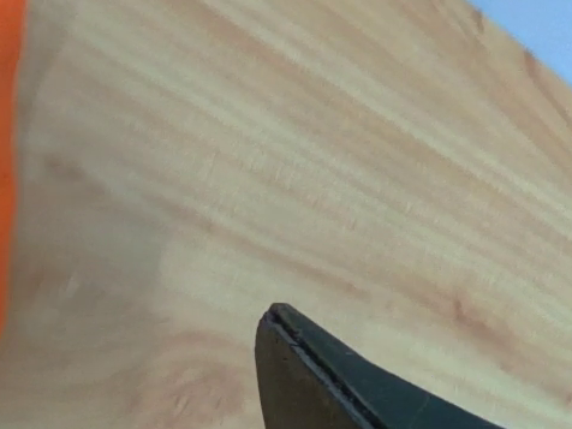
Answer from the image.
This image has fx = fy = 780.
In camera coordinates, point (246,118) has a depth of 0.21 meters.
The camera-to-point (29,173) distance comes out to 0.17 meters.
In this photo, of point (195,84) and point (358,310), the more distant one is point (358,310).
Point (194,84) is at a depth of 0.19 meters.
